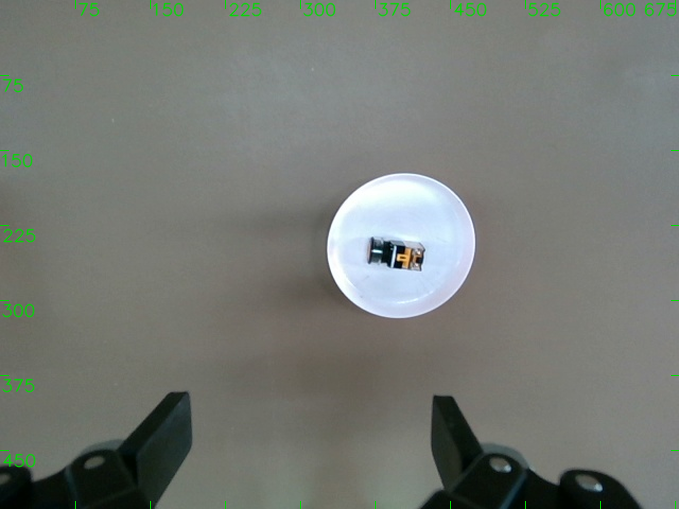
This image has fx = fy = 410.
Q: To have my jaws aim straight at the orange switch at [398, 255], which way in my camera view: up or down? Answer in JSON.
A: {"answer": "up"}
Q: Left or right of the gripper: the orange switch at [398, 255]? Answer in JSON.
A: {"answer": "right"}
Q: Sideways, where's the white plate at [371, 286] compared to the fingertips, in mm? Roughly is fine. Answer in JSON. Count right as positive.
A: {"right_mm": 53}
